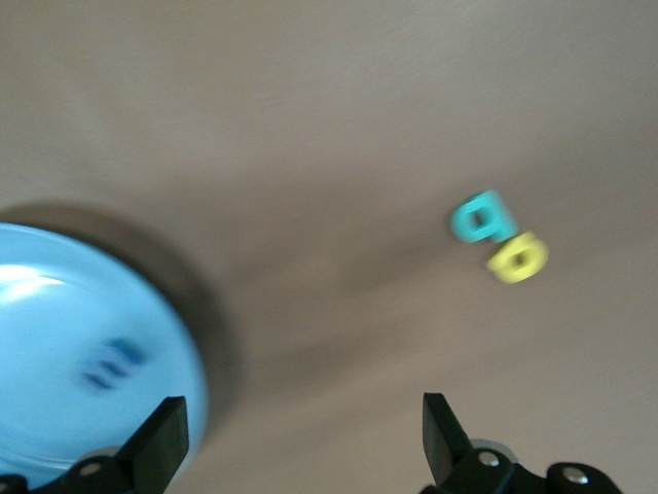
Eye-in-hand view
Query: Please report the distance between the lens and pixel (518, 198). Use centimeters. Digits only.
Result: 22.6
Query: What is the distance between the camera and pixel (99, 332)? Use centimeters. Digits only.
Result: 24.0
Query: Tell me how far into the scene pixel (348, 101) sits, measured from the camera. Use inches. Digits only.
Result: 8.2
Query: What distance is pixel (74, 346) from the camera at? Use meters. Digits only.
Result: 0.244
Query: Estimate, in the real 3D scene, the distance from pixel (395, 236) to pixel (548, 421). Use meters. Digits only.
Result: 0.176
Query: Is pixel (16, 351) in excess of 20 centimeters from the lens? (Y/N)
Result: Y.
